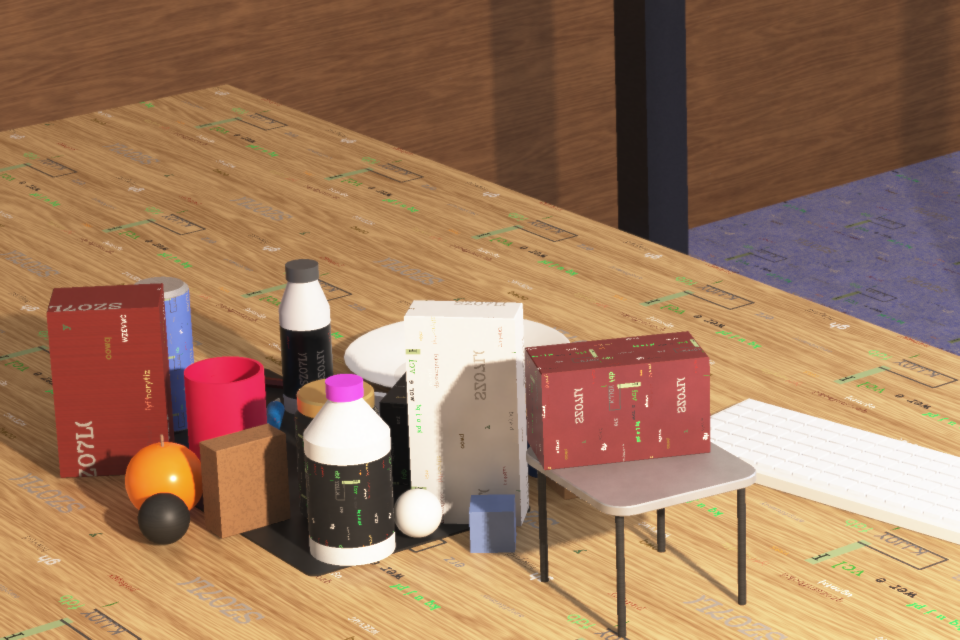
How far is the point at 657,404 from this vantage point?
2383 millimetres

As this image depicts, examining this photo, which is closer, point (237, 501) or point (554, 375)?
point (554, 375)

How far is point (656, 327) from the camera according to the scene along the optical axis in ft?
9.87

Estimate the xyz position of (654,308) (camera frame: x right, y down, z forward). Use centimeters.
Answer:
(17.1, -1.1, 306.0)

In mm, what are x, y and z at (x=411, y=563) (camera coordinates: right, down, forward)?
(-55, 195, 2499)

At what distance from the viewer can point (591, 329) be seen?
9.871ft

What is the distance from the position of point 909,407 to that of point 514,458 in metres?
0.43

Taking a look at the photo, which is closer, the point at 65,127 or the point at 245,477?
the point at 245,477

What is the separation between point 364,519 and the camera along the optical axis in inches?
97.77

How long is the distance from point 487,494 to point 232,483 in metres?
0.21

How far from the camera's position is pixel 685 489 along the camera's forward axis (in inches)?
92.04

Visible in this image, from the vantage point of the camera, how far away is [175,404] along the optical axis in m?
2.77

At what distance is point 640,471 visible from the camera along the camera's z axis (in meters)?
2.37

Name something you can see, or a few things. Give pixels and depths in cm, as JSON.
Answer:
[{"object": "ball", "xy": [163, 518], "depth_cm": 252.8}]

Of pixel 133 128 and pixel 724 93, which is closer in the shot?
pixel 133 128

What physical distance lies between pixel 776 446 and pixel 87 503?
58.8cm

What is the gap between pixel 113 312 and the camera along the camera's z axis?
264.2 cm

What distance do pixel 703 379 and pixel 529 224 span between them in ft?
3.16
